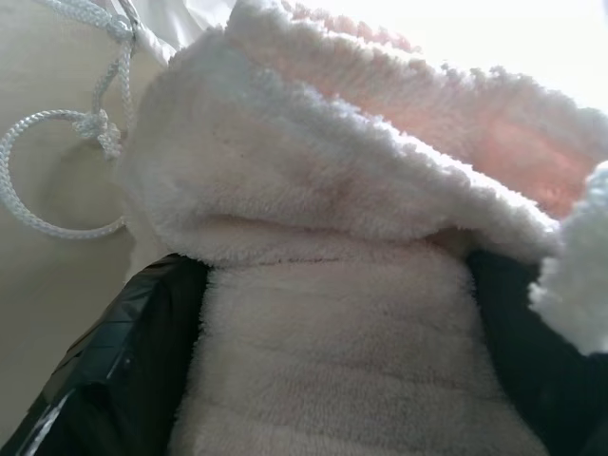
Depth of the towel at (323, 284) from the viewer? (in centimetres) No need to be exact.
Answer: 7 cm
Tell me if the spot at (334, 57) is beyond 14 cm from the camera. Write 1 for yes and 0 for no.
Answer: 0
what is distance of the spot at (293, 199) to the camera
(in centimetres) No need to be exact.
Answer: 7 cm
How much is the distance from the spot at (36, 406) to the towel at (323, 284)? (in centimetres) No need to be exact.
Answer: 5 cm
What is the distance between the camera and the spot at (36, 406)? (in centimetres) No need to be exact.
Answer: 6 cm
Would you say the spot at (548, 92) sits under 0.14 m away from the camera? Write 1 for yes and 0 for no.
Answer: 1
